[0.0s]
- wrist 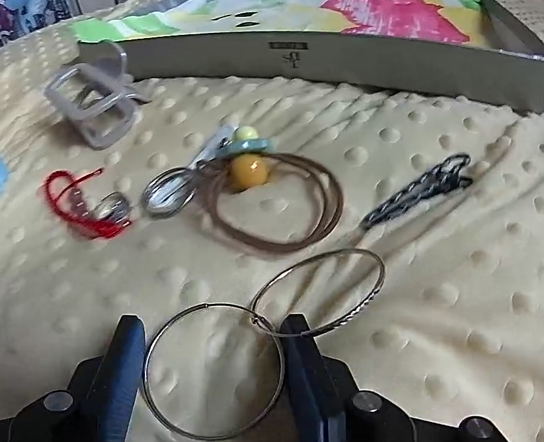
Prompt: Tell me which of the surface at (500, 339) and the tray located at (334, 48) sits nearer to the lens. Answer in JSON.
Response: {"value": "surface at (500, 339)"}

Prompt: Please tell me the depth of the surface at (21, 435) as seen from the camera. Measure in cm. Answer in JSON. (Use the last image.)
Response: {"value_cm": 5.7}

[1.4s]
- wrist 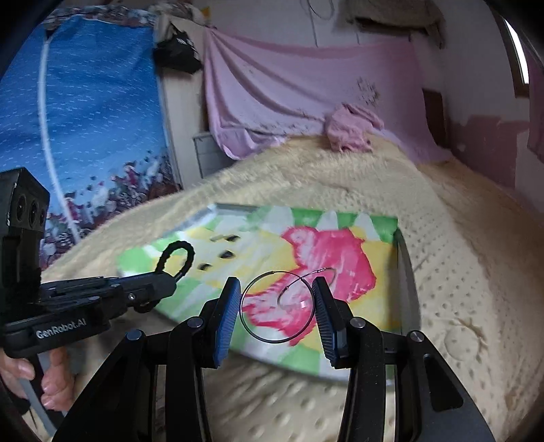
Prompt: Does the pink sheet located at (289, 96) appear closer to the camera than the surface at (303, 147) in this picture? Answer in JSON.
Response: {"value": false}

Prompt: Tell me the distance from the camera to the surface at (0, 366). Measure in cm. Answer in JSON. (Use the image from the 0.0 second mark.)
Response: {"value_cm": 11.5}

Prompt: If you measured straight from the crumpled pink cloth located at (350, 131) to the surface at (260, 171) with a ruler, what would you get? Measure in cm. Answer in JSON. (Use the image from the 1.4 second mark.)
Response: {"value_cm": 60.3}

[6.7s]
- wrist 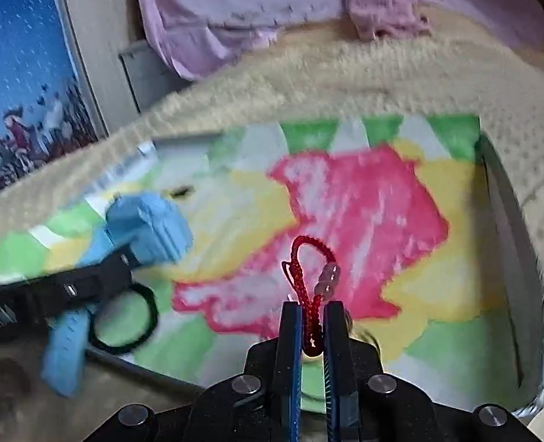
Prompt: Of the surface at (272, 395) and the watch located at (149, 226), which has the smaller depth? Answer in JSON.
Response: {"value": "surface at (272, 395)"}

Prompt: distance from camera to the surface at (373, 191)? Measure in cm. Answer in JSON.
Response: {"value_cm": 26.7}

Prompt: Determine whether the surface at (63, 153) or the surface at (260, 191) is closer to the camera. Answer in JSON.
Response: {"value": "surface at (260, 191)"}

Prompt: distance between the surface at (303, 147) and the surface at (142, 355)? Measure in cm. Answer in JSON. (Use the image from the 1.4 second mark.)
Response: {"value_cm": 113.7}

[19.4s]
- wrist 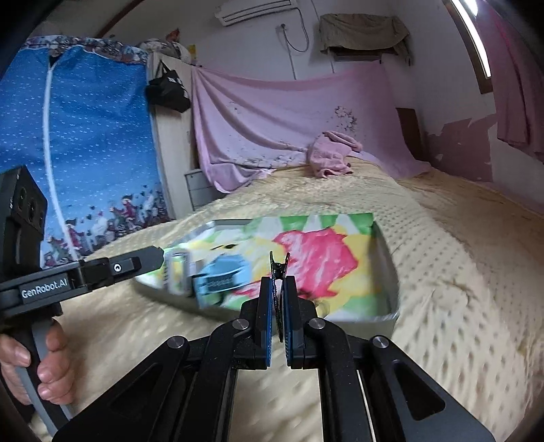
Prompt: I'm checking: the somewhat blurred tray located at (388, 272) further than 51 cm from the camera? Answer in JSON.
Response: {"value": false}

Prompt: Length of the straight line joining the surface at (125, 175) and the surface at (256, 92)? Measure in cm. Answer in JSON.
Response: {"value_cm": 124.6}

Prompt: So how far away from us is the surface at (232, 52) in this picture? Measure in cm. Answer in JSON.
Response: {"value_cm": 143.6}

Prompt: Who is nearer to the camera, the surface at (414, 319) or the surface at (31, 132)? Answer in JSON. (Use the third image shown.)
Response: {"value": "surface at (414, 319)"}

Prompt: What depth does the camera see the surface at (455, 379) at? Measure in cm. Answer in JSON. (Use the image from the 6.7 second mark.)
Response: {"value_cm": 13.1}

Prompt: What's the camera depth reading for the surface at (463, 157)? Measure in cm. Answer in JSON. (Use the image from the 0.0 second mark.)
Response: {"value_cm": 16.4}

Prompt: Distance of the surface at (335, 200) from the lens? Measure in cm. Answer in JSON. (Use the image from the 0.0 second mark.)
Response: {"value_cm": 15.8}

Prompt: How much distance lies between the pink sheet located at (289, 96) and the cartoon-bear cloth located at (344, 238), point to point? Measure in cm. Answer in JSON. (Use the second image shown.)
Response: {"value_cm": 135.8}

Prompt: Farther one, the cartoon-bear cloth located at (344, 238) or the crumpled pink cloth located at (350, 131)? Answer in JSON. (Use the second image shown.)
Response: {"value": "crumpled pink cloth"}

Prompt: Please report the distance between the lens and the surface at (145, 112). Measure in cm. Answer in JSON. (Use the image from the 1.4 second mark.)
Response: {"value_cm": 84.9}

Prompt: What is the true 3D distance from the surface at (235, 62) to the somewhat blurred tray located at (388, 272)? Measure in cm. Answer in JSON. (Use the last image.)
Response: {"value_cm": 208.8}

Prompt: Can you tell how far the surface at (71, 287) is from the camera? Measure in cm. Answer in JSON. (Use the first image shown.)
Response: {"value_cm": 14.2}

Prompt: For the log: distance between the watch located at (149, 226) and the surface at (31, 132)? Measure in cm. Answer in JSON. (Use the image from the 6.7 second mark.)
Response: {"value_cm": 98.8}

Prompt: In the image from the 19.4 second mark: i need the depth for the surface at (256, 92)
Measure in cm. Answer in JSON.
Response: {"value_cm": 149.3}

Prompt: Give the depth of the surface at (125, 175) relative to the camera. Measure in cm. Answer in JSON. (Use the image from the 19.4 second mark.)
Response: {"value_cm": 87.4}

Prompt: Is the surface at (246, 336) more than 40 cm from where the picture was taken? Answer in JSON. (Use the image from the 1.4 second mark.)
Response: {"value": false}

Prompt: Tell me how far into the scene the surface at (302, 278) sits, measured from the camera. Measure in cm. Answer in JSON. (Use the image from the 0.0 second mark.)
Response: {"value_cm": 13.3}

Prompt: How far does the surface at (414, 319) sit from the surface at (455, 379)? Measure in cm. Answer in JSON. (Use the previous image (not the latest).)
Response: {"value_cm": 4.1}

